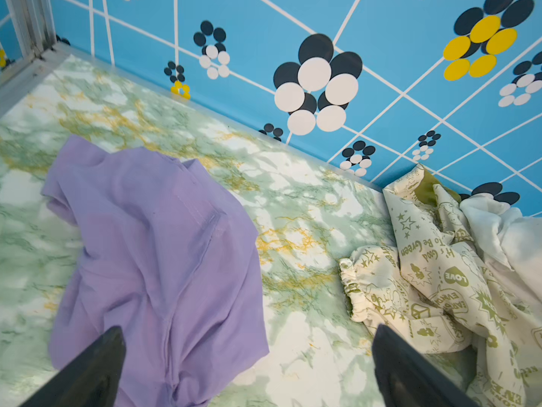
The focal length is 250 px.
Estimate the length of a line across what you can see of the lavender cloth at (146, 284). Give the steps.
True span ~ 20.7 cm
Endpoints: (67, 288), (260, 279)
Span in the image = sqrt((260 - 67)**2 + (288 - 279)**2) = 193 px
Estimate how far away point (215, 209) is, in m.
0.28
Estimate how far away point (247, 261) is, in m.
0.30
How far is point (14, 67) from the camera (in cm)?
40.7
